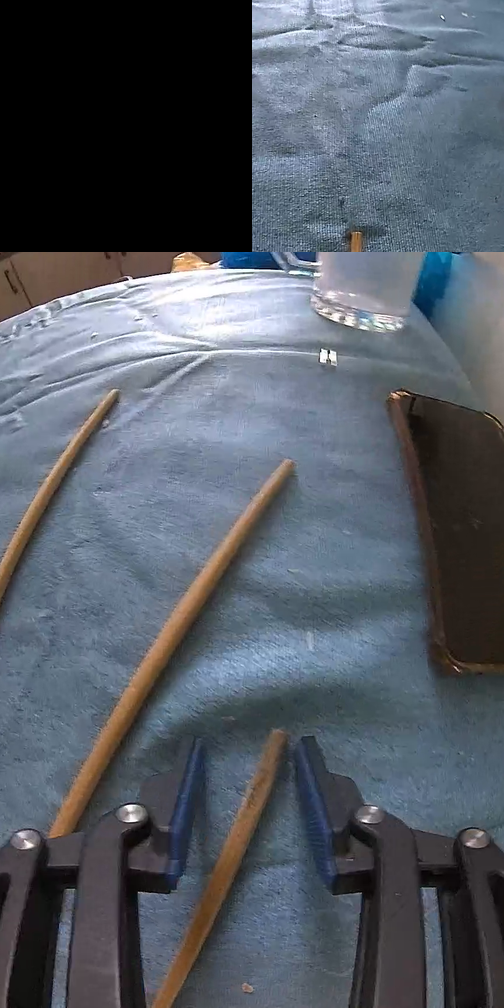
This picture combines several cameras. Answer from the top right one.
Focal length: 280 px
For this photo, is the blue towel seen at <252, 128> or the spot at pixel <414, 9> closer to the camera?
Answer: It looks like the blue towel seen at <252, 128> is nearer.
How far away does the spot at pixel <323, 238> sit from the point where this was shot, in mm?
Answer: About 124 mm from the camera.
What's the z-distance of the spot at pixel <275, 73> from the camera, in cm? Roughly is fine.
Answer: About 19 cm from the camera.
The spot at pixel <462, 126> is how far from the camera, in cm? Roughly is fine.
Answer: Looks like 19 cm.
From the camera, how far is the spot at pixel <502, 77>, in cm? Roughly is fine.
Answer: 24 cm from the camera.
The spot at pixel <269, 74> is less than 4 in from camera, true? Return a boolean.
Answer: False
